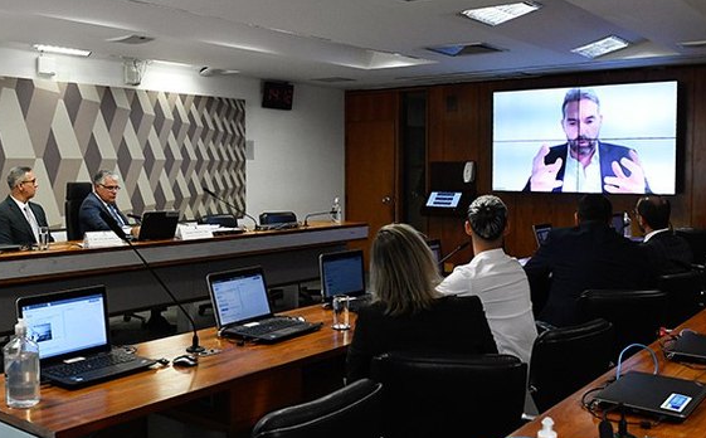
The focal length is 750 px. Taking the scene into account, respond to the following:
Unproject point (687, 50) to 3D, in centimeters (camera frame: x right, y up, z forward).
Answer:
(322, 162, 756)

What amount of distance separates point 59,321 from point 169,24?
3762 millimetres

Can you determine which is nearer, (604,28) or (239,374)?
(239,374)

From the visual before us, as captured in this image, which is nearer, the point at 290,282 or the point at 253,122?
the point at 290,282

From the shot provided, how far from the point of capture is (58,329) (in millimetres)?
2512

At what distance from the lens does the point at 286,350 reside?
9.40 ft

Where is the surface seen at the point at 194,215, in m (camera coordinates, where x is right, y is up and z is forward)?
(-1.80, 0.04, 8.42)

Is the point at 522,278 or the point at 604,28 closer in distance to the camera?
the point at 522,278

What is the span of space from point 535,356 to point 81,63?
6.06 metres

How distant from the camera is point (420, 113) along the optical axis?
1051 cm

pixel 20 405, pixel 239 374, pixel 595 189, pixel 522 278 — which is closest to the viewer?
pixel 20 405

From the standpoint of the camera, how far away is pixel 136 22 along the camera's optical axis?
5.57m

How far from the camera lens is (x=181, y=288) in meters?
5.91

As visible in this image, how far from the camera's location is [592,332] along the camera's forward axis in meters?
2.65

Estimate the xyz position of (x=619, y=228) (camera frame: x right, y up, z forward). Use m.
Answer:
(2.51, -0.09, 7.31)

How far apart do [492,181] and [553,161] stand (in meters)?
0.86

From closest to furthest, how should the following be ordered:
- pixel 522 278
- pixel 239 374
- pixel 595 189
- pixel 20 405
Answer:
pixel 20 405 → pixel 239 374 → pixel 522 278 → pixel 595 189

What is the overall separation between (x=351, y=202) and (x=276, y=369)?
8.34 m

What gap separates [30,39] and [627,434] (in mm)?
5863

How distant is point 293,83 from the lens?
9901 millimetres

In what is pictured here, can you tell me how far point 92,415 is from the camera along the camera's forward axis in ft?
6.66

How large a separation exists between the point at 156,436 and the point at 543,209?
24.1ft

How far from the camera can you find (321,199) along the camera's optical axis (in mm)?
10482
